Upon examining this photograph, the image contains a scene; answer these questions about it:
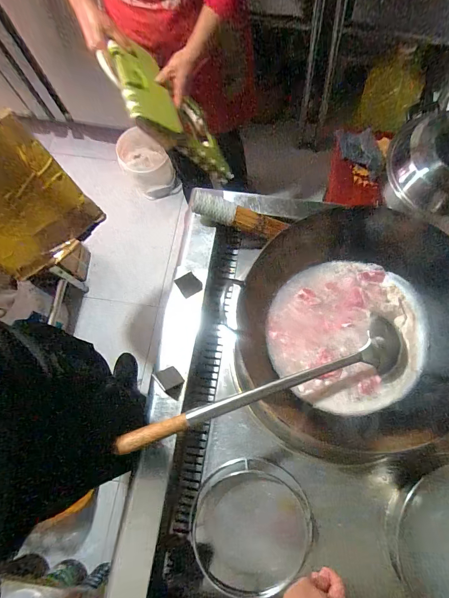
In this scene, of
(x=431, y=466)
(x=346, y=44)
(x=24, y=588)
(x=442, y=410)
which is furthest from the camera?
(x=346, y=44)

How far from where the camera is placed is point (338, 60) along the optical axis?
149.8 cm

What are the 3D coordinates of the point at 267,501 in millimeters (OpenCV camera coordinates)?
(90, 423, 558)

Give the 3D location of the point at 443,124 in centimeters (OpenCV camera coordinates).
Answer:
(61.6, -46.8, 84.3)

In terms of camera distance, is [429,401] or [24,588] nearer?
[429,401]

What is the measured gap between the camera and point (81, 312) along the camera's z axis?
1.569 metres

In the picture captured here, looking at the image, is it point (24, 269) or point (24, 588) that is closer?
point (24, 269)

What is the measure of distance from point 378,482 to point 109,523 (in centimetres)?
119.8

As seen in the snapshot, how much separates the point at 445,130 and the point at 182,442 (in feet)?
3.418

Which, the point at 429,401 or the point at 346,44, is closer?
the point at 429,401

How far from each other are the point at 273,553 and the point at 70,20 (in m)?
1.881

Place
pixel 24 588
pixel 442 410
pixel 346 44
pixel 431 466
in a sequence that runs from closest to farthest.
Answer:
1. pixel 442 410
2. pixel 431 466
3. pixel 24 588
4. pixel 346 44

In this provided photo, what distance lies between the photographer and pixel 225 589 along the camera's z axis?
0.490 meters

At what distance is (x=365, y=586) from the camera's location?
0.477 m

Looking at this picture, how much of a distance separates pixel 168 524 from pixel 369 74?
6.377 feet

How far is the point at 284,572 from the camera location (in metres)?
0.516

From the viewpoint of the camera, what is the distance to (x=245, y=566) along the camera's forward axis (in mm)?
537

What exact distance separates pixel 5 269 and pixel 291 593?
662mm

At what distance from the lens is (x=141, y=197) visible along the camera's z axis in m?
1.766

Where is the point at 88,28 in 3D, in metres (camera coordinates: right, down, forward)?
(-0.316, -0.641, 0.898)

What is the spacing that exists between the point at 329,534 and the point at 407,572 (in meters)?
0.159

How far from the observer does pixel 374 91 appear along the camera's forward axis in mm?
1543

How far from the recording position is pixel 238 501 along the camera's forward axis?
569 millimetres
